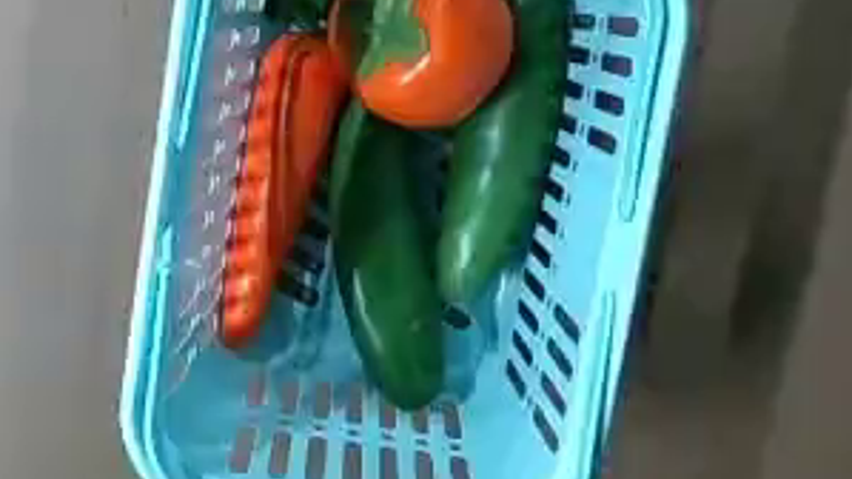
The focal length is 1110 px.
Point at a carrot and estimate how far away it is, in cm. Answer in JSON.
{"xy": [300, 98], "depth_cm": 54.1}
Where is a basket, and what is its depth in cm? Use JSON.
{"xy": [266, 437], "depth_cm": 51.5}
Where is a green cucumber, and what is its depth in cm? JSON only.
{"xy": [494, 166], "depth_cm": 55.2}
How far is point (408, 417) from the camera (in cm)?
56.1
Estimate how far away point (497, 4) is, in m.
0.52
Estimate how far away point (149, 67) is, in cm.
57.9
